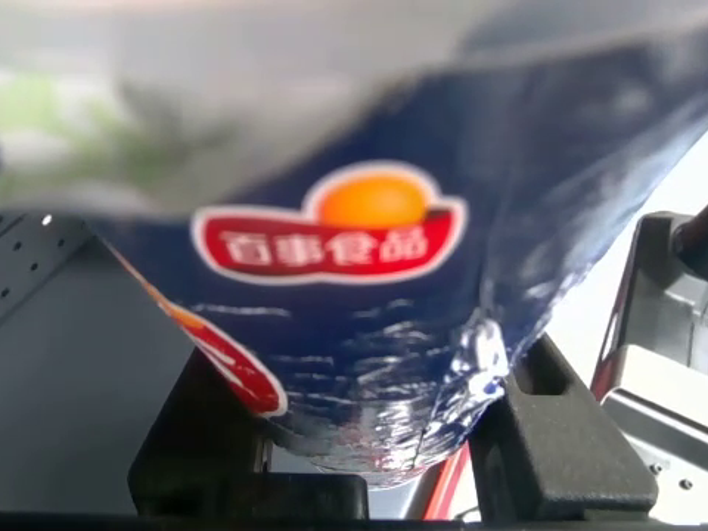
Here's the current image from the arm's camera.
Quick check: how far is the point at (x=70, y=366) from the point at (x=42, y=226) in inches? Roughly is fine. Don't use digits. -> Four inches
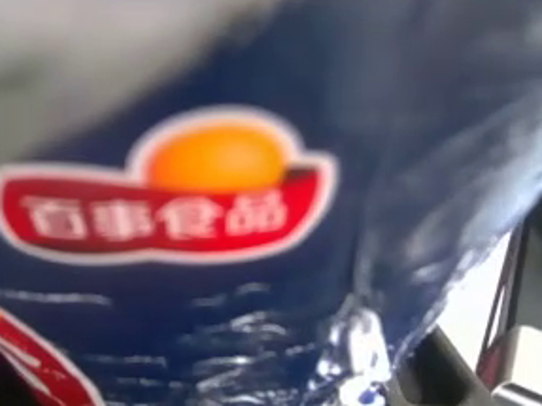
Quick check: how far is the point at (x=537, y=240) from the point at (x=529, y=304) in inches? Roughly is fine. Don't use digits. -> Two inches
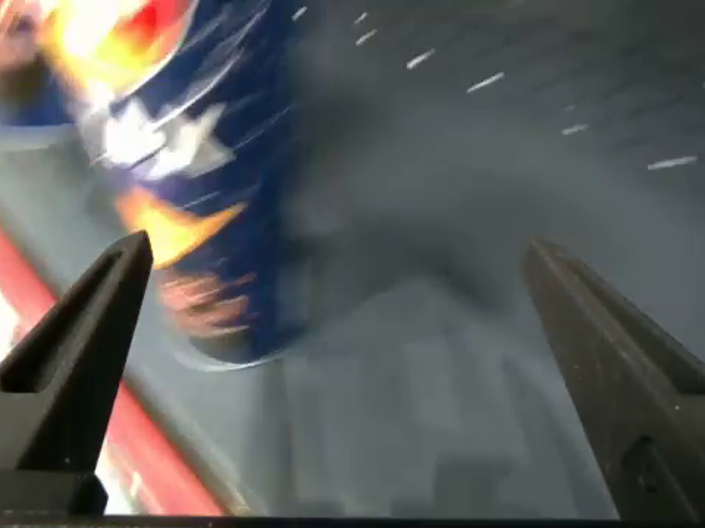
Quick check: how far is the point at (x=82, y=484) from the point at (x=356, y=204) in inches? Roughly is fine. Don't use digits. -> Ten inches
